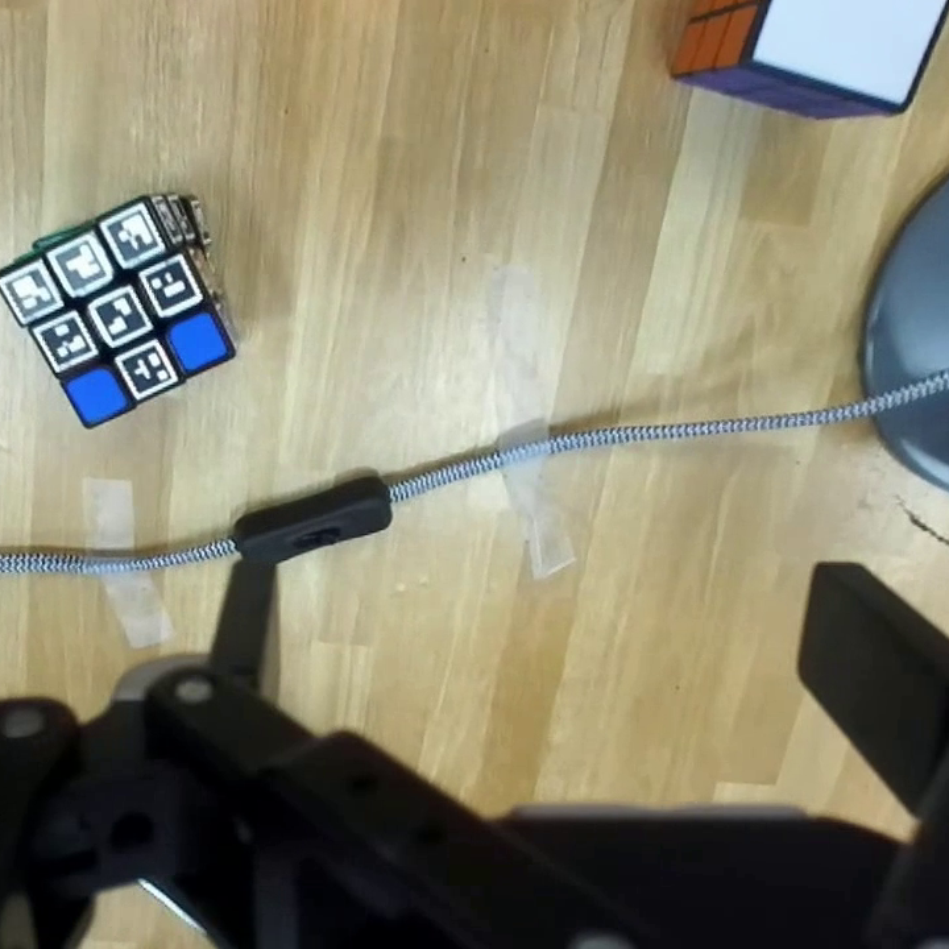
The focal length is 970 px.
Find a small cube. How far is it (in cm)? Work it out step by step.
Position in the image: (813, 57)
Opposite edges: (675, 59), (927, 59)
Size in the image = 927 − 675 = 252 px
True size ≈ 7.5 cm
Depth = focal length × true size ÷ size in the image = 970 × 7.5 ÷ 252 = 28.9 cm
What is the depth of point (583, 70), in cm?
32.9
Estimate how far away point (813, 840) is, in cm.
9.3
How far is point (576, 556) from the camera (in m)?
0.387
